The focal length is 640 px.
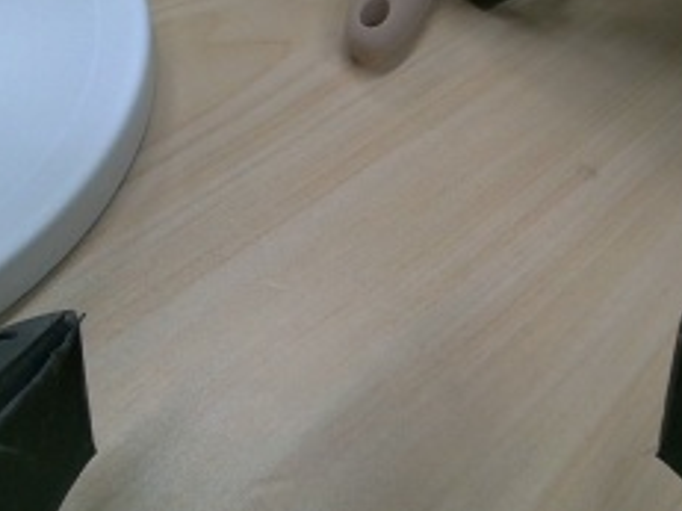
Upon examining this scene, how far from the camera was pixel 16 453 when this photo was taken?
0.220 ft

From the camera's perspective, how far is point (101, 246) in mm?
137

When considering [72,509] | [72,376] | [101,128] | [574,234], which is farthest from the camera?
[574,234]

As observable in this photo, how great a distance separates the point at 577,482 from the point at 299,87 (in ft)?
0.40

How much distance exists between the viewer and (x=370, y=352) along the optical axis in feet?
0.45

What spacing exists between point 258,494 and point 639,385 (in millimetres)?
90

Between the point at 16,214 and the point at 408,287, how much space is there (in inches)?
3.34

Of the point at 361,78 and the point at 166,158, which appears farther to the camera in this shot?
the point at 361,78

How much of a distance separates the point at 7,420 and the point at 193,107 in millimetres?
114

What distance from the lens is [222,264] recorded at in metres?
0.14

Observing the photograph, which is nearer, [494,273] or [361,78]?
[494,273]

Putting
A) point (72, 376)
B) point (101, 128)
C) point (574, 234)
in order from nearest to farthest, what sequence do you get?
point (72, 376) < point (101, 128) < point (574, 234)

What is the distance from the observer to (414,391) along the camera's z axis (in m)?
0.13

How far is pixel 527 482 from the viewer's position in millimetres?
127

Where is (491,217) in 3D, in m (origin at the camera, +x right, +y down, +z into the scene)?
(0.038, -0.010, 0.166)

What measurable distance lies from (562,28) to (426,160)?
88 mm

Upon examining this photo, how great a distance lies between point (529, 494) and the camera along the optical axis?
0.412 feet

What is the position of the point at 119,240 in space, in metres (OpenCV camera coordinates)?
(-0.049, -0.003, 0.138)

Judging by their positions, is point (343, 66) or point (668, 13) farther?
point (668, 13)

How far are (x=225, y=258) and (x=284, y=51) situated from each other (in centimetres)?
7.4

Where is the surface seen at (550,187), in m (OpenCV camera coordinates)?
(0.056, -0.018, 0.177)

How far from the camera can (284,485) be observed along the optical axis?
11.6 centimetres

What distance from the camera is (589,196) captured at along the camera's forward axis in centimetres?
17.8
